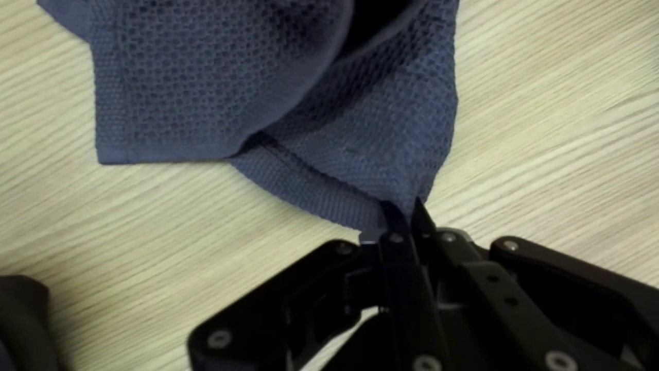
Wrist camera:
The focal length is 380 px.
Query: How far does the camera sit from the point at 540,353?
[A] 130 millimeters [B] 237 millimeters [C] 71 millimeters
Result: C
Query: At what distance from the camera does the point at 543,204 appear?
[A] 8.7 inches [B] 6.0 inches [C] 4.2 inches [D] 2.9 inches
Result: A
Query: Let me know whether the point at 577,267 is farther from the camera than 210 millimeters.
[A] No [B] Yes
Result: A
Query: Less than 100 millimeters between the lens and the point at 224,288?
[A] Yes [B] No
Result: B
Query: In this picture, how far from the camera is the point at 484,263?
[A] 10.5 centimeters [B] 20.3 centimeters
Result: A
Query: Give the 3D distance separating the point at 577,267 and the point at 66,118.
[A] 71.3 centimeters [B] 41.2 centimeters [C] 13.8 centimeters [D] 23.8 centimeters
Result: D
